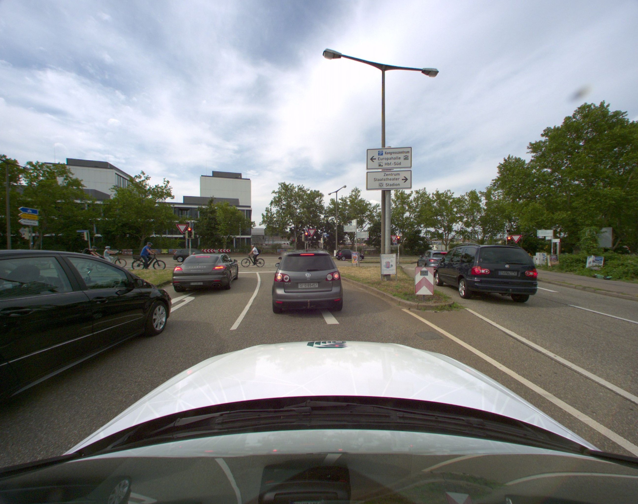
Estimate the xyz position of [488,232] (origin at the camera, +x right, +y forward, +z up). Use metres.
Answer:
(40.27, 58.18, 4.35)

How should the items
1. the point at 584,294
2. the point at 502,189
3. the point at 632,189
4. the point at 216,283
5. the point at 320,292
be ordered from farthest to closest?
1. the point at 502,189
2. the point at 632,189
3. the point at 584,294
4. the point at 216,283
5. the point at 320,292

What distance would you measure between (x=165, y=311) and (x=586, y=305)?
1102 cm

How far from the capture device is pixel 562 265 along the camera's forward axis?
18411 millimetres

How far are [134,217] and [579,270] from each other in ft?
164

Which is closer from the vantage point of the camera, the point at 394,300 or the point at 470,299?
the point at 394,300

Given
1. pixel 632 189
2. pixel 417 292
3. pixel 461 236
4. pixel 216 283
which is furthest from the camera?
pixel 461 236

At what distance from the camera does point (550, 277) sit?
47.2 ft

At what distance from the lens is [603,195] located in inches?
1134

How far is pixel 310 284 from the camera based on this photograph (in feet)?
18.4

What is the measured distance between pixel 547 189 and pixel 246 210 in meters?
57.3

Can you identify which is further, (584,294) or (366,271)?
(366,271)

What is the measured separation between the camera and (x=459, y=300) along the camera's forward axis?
7191mm

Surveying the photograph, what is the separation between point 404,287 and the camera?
8.30 metres

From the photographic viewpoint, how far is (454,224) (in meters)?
53.3

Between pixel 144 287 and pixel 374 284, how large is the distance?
731cm

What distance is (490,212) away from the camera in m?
54.0

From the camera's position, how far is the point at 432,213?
48412 mm

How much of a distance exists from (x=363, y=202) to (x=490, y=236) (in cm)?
3587

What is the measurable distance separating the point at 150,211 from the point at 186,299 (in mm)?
37922

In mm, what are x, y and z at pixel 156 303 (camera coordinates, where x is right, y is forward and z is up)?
(-3105, 4447, -969)

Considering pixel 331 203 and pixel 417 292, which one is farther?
pixel 331 203

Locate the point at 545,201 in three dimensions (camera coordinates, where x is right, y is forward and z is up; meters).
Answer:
(30.03, 32.36, 6.58)
